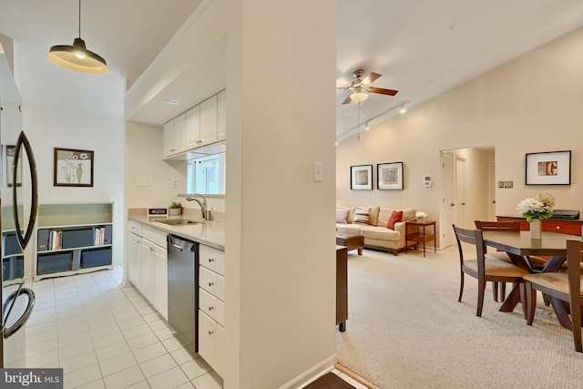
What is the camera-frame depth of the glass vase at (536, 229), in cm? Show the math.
Opposite edges: (535, 218), (535, 239)
True span across the line of sight ~ 20.4 cm
Apparent span = 239 - 218 = 21 px
Focal length ~ 250 px
Depth = focal length * true span / apparent span = 250 * 20.4 / 21 = 242.9 cm
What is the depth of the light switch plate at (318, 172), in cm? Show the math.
Opposite edges: (318, 162), (318, 182)
True span across the line of sight ~ 13.0 cm
Apparent span = 182 - 162 = 20 px
Depth = focal length * true span / apparent span = 250 * 13.0 / 20 = 162.5 cm
